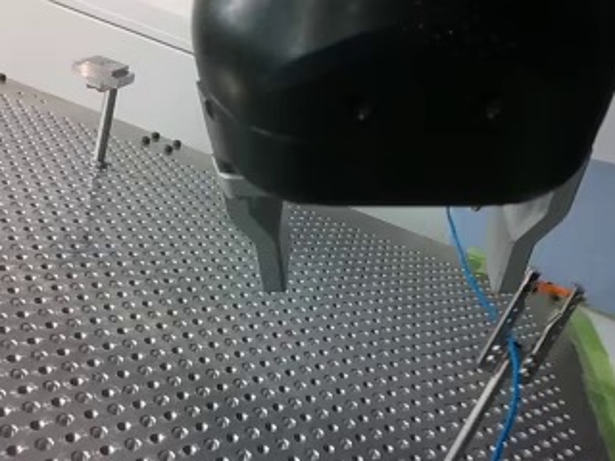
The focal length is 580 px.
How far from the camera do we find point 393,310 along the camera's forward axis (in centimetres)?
56.8

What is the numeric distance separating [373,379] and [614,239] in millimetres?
665

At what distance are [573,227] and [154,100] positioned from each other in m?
0.860

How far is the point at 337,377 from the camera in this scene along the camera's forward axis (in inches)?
17.45

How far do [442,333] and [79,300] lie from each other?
0.324m

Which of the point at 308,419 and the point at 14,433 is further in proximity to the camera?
the point at 308,419

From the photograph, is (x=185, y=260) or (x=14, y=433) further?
(x=185, y=260)

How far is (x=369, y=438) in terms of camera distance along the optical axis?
393 millimetres

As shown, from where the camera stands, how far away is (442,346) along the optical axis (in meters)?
0.535

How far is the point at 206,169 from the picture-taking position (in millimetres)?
737

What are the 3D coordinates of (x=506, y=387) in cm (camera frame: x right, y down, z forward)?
(17.7, 14.0, 50.8)

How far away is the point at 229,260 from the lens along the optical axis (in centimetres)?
55.5

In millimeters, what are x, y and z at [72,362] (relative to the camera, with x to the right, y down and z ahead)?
(-147, 83, 375)

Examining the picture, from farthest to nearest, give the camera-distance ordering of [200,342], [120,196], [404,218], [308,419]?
[404,218] > [120,196] > [200,342] > [308,419]

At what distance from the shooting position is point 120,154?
0.692 meters

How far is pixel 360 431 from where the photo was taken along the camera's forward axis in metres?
0.398

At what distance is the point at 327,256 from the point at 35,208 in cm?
28.0

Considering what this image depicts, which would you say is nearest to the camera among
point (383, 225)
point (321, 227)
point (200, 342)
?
point (200, 342)

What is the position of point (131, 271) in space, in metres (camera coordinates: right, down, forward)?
(-0.143, 0.034, 0.486)

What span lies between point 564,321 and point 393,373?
197mm

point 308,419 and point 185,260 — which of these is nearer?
point 308,419

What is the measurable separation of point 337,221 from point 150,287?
0.306 meters

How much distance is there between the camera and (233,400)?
390 mm
